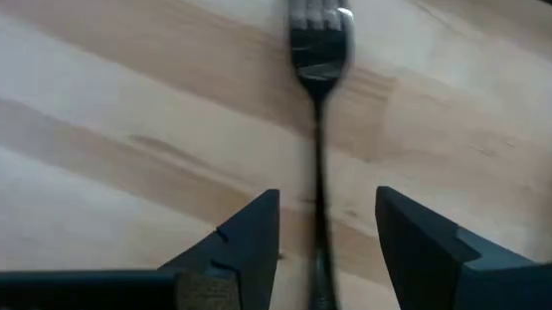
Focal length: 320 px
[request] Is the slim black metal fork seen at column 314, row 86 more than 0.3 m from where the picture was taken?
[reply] Nope
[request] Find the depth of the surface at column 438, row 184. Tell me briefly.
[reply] It's about 0.135 m away.
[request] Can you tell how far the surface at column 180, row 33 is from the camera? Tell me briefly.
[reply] It's 0.131 m away.
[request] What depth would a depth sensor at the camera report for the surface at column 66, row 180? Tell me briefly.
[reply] Depth: 0.128 m.
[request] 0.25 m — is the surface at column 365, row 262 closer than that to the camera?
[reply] Yep
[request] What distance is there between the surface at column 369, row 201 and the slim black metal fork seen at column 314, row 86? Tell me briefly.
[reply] Close to 0.053 m.
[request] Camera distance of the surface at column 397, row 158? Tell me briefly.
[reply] I'd say 0.134 m.
